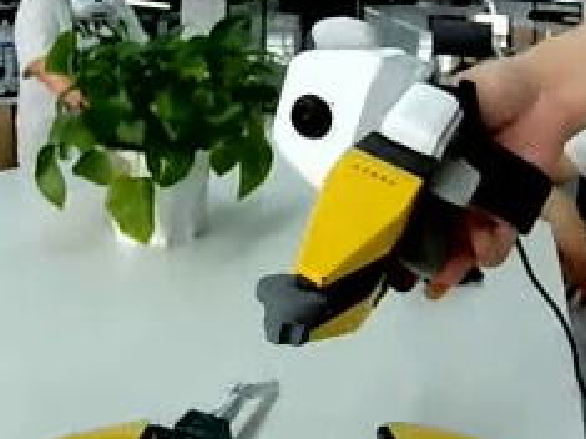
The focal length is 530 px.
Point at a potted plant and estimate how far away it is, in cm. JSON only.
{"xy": [175, 108], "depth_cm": 63.8}
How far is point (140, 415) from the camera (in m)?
0.36
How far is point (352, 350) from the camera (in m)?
0.45
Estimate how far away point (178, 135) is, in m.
0.65
